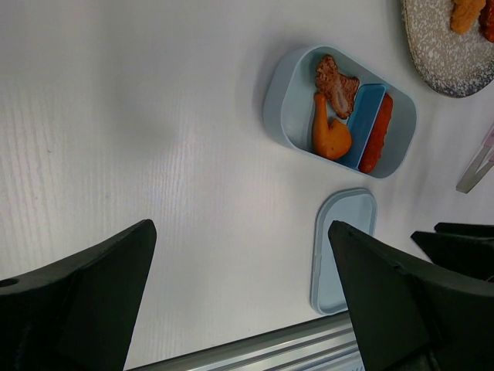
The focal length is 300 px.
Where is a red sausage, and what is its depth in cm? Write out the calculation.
Position in the image: (376, 135)
Edge pixels: (366, 172), (391, 99)
Apparent size = √((391 - 366)² + (172 - 99)²) = 77 px
Actual size ≈ 8.9 cm
Distance = focal length · actual size / apparent size = 300 · 8.9 / 77 = 34.7 cm
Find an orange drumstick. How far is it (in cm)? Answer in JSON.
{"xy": [330, 135], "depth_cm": 32.2}
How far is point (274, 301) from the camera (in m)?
0.39
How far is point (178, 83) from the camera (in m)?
0.26
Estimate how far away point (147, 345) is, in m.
0.33
